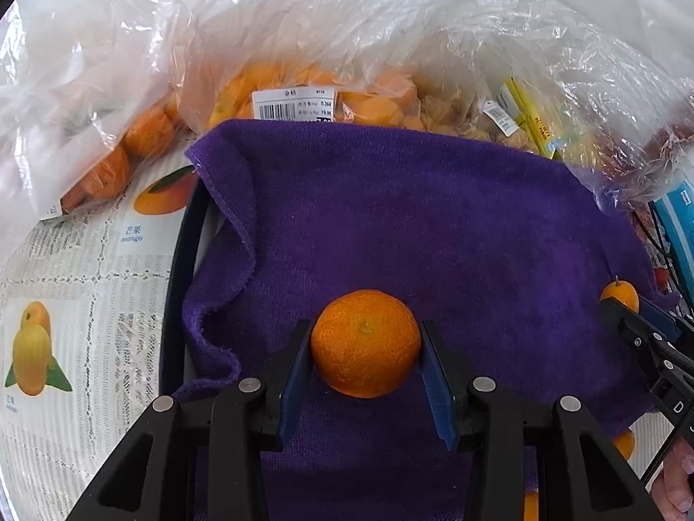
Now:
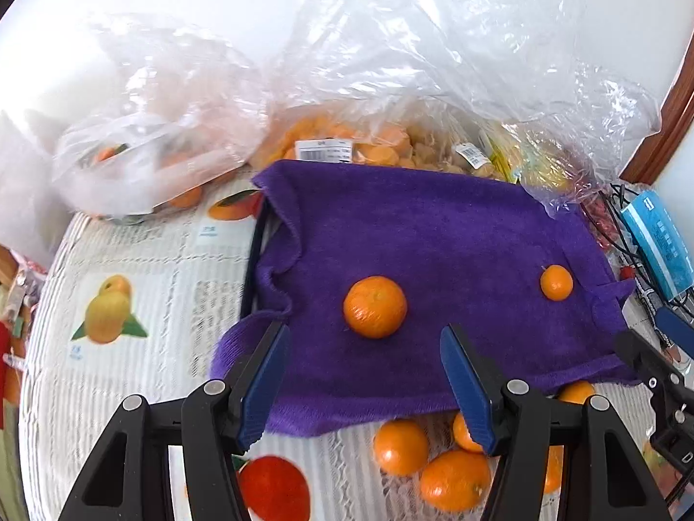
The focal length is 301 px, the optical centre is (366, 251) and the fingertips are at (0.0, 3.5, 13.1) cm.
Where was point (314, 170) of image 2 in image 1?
[277, 133]
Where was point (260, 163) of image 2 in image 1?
[200, 125]
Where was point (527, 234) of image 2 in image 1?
[563, 226]
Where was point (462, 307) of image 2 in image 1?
[494, 341]
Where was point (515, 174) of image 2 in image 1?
[551, 147]
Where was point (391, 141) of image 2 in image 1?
[393, 90]
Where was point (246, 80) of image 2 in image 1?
out of view
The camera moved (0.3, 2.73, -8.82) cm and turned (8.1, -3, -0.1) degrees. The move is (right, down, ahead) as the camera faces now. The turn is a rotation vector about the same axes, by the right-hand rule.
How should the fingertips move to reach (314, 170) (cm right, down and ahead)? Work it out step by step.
In image 1: (277, 133)
Lens distortion: too large to triangulate
Depth by eye: about 26.0 cm
Right of the camera: about -4.7 cm
Down from the camera: about -7.2 cm
From the fingertips = (right, down, depth) - fingertips = (-4.7, -7.2, 26.0) - (0.0, 3.5, 13.1) = (-4.7, -10.7, 12.9) cm
Would closing now pinch that exact spot? no
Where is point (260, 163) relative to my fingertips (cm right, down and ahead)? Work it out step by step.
In image 1: (200, 125)
Lens distortion: too large to triangulate
Depth by eye: about 27.1 cm
Right of the camera: about -10.3 cm
Down from the camera: about -8.6 cm
From the fingertips = (right, down, depth) - fingertips = (-10.3, -8.6, 27.1) - (0.0, 3.5, 13.1) = (-10.3, -12.1, 14.0) cm
Would closing now pinch that exact spot? no
